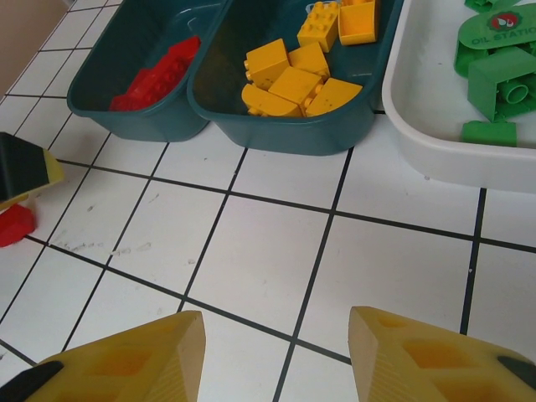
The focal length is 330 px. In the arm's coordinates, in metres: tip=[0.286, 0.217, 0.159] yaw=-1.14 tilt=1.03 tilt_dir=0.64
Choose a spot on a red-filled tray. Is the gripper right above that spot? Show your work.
Red-filled tray: at (138, 34)
Going straight down, the gripper lands at: (350, 364)
Offset right in the picture ≈ -0.208 m
Offset up in the picture ≈ 0.385 m
Picture right, in the arm's axes = (cos(yaw), sin(yaw)) = (cos(-1.14), sin(-1.14)) = (0.418, -0.909)
Picture up, in the arm's axes = (-sin(yaw), cos(yaw)) = (0.909, 0.418)
Move = offset right × picture right + offset up × picture up = -0.208 × (0.418, -0.909) + 0.385 × (0.909, 0.418) = (0.263, 0.350) m
New position = tip + move = (0.286, 0.217) + (0.263, 0.350) = (0.549, 0.567) m
Distance to move = √(0.263² + 0.350²) = 0.438 m
Lined up (within 0.02 m)? 0.438 ≥ 0.02, so no
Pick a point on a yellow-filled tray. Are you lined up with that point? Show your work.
Yellow-filled tray: at (285, 135)
Going straight down, the gripper lands at: (350, 364)
Offset right in the picture ≈ -0.020 m
Offset up in the picture ≈ 0.153 m
Picture right, in the arm's axes = (cos(yaw), sin(yaw)) = (cos(-1.14), sin(-1.14)) = (0.418, -0.909)
Picture up, in the arm's axes = (-sin(yaw), cos(yaw)) = (0.909, 0.418)
Move = offset right × picture right + offset up × picture up = -0.020 × (0.418, -0.909) + 0.153 × (0.909, 0.418) = (0.131, 0.082) m
New position = tip + move = (0.286, 0.217) + (0.131, 0.082) = (0.417, 0.299) m
Distance to move = √(0.131² + 0.082²) = 0.155 m
Lined up (within 0.02 m)? 0.155 ≥ 0.02, so no
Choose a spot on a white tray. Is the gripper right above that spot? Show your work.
White tray: at (419, 138)
Going straight down, the gripper lands at: (350, 364)
Offset right in the picture ≈ 0.065 m
Offset up in the picture ≈ 0.112 m
Picture right, in the arm's axes = (cos(yaw), sin(yaw)) = (cos(-1.14), sin(-1.14)) = (0.418, -0.909)
Picture up, in the arm's axes = (-sin(yaw), cos(yaw)) = (0.909, 0.418)
Move = offset right × picture right + offset up × picture up = 0.065 × (0.418, -0.909) + 0.112 × (0.909, 0.418) = (0.129, -0.012) m
New position = tip + move = (0.286, 0.217) + (0.129, -0.012) = (0.415, 0.205) m
Distance to move = √(0.129² + (-0.012)²) = 0.130 m
Lined up (within 0.02 m)? 0.130 ≥ 0.02, so no
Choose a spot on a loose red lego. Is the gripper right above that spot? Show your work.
Loose red lego: at (15, 224)
Going straight down, the gripper lands at: (350, 364)
Offset right in the picture ≈ -0.345 m
Offset up in the picture ≈ 0.151 m
Picture right, in the arm's axes = (cos(yaw), sin(yaw)) = (cos(-1.14), sin(-1.14)) = (0.418, -0.909)
Picture up, in the arm's axes = (-sin(yaw), cos(yaw)) = (0.909, 0.418)
Move = offset right × picture right + offset up × picture up = -0.345 × (0.418, -0.909) + 0.151 × (0.909, 0.418) = (-0.007, 0.377) m
New position = tip + move = (0.286, 0.217) + (-0.007, 0.377) = (0.279, 0.594) m
Distance to move = √((-0.007)² + 0.377²) = 0.377 m
Lined up (within 0.02 m)? 0.377 ≥ 0.02, so no
